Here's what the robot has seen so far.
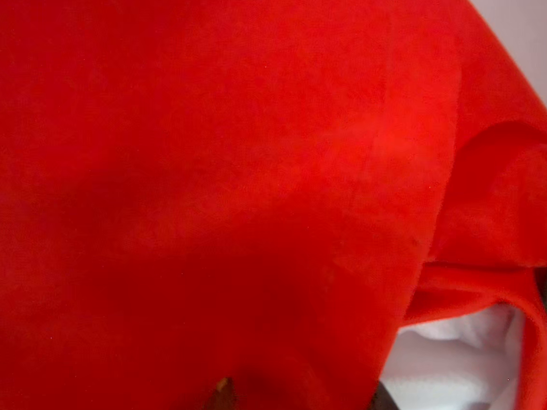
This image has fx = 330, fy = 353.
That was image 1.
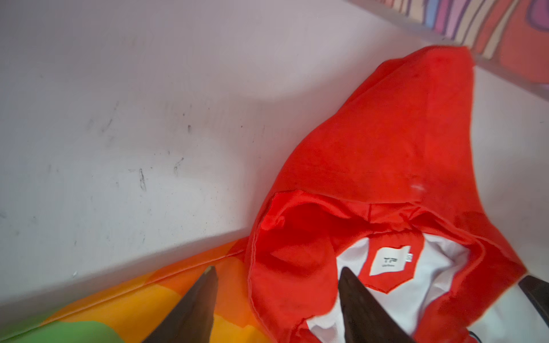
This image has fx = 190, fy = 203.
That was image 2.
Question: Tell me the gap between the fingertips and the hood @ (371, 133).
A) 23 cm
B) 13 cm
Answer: B

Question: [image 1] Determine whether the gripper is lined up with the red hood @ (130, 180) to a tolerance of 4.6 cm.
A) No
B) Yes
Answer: A

